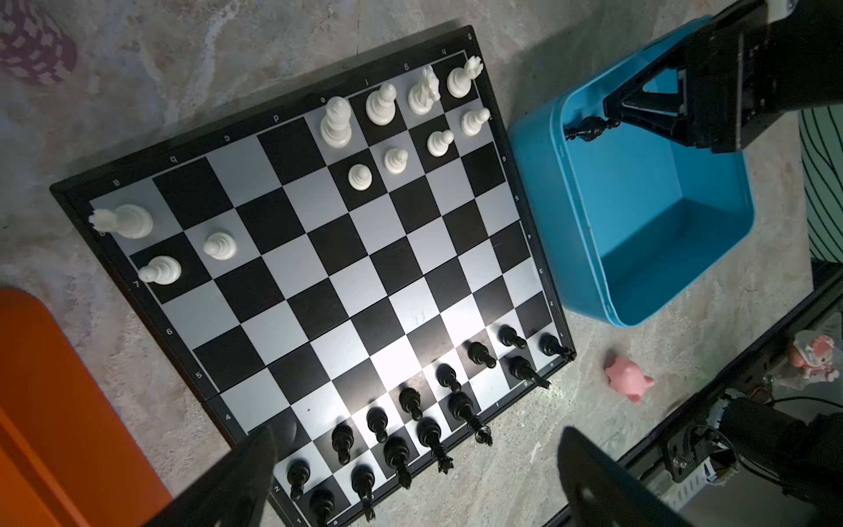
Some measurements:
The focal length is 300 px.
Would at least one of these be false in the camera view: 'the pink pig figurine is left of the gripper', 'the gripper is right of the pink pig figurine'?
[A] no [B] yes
[B] yes
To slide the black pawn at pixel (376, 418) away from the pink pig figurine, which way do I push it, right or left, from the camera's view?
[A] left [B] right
[A] left
